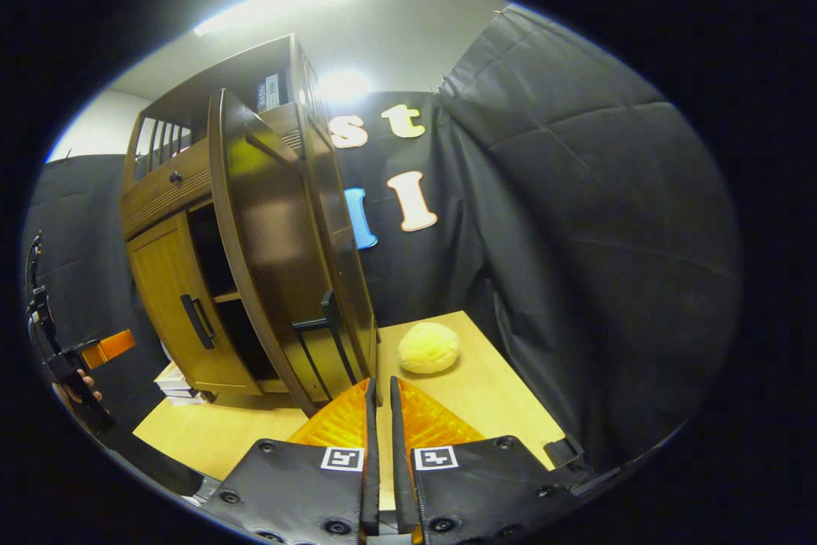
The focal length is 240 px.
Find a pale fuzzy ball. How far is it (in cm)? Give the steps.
Pixel: (427, 347)
Edges: (397, 348), (461, 348)
Apparent size = 461 − 397 = 64 px
Physical size ≈ 16.9 cm
Depth = focal length × physical size / apparent size = 240 × 16.9 / 64 = 63.4 cm
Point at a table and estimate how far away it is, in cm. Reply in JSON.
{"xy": [499, 393], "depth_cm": 44.4}
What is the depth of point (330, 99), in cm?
101.1
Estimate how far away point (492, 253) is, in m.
0.952
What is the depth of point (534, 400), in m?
0.380
